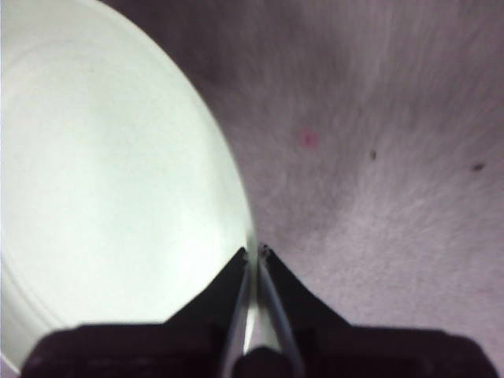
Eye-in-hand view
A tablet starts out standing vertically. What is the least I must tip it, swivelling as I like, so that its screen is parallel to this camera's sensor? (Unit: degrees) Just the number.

72

